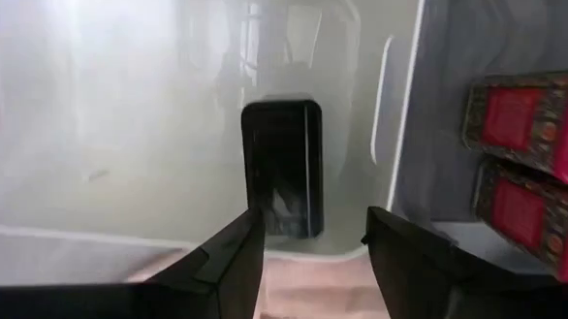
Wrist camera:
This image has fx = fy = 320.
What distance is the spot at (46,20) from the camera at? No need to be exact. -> 20 cm
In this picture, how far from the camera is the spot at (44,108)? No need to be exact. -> 21 cm
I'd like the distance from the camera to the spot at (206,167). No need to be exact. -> 22 cm
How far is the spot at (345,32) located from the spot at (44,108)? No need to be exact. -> 20 cm
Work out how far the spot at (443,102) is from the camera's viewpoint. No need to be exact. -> 20 cm
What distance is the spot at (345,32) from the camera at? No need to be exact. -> 20 cm
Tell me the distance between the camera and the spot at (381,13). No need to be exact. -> 19 cm
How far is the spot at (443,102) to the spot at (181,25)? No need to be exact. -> 17 cm
